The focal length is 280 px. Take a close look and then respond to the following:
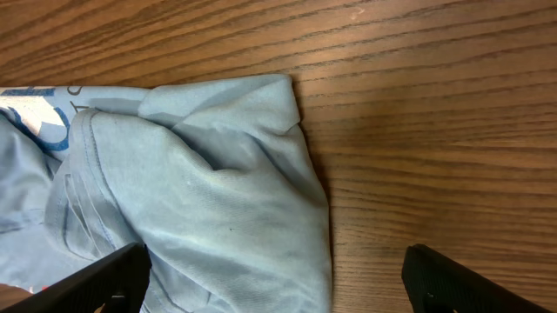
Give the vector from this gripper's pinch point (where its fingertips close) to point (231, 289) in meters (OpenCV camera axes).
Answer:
(-0.032, 0.063, 0.110)

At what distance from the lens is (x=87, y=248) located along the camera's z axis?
23.6 cm

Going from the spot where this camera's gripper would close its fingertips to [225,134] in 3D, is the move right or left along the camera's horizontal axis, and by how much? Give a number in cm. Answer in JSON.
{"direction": "left", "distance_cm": 3.4}

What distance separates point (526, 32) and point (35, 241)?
1.402 feet

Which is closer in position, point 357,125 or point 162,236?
point 357,125

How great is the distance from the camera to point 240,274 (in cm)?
20.4

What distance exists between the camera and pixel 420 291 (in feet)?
0.278

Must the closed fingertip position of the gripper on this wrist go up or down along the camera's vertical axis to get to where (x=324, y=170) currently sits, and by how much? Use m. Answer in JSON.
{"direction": "up", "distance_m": 0.024}

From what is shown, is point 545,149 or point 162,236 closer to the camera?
point 545,149

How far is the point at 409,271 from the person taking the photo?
91mm

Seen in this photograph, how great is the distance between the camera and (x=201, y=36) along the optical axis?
0.192 m

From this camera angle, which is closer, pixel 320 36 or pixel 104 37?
pixel 320 36

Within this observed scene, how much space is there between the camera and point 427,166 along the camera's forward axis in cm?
17.6

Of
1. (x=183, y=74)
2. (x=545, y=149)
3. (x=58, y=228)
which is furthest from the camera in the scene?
(x=58, y=228)

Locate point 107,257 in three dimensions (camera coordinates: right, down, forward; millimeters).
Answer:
(-47, 29, 79)

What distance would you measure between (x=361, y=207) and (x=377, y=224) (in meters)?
0.017

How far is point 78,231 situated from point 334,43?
0.822ft

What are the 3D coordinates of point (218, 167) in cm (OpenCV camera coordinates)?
(-3.9, 0.8, 19.5)

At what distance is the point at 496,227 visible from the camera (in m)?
0.176

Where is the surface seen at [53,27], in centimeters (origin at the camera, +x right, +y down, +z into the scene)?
(-17.6, -10.2, 22.2)

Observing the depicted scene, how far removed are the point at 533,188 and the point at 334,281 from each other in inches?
5.61

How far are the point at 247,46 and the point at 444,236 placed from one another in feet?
0.595

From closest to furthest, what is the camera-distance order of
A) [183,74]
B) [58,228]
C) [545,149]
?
[545,149] → [183,74] → [58,228]

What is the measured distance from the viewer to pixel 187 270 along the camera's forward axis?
0.684ft

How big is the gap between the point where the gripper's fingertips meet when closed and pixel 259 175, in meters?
0.089

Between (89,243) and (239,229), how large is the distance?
141 millimetres

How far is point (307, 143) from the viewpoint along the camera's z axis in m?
0.193
